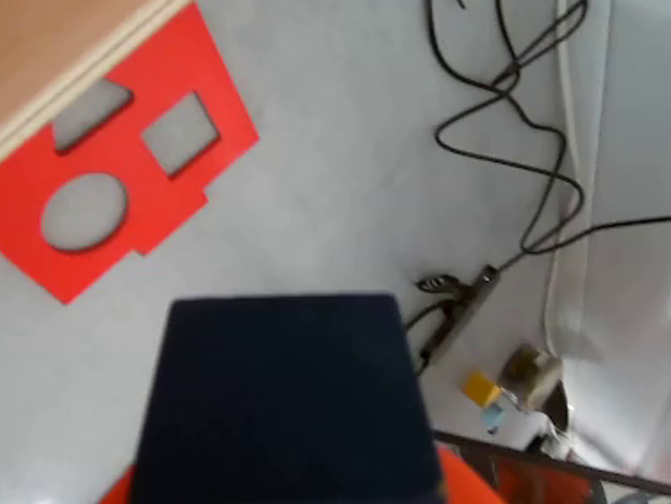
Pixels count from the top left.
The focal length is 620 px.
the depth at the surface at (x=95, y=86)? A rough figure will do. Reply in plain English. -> About 323 millimetres from the camera.
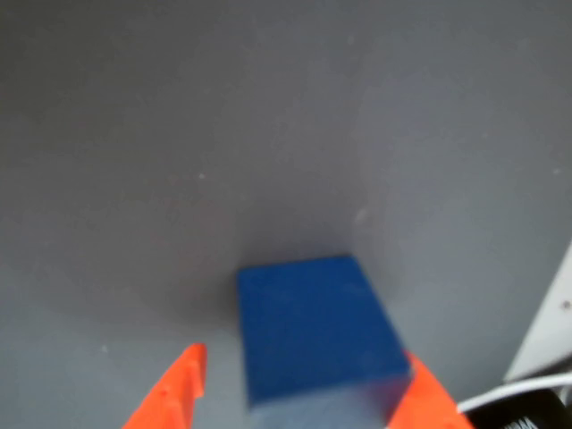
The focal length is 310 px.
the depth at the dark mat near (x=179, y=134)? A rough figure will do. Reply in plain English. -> About 98 millimetres from the camera.
